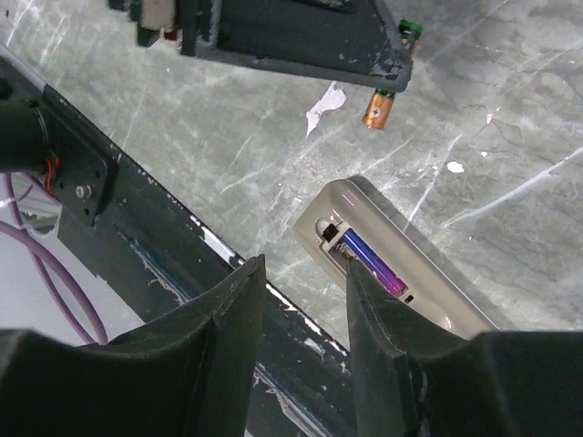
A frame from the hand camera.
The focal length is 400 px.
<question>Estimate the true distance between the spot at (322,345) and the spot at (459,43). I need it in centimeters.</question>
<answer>~19.7 centimetres.</answer>
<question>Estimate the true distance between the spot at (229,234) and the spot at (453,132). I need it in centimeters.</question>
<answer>~16.8 centimetres.</answer>
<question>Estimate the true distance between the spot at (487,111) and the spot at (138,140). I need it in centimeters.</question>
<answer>~25.9 centimetres.</answer>
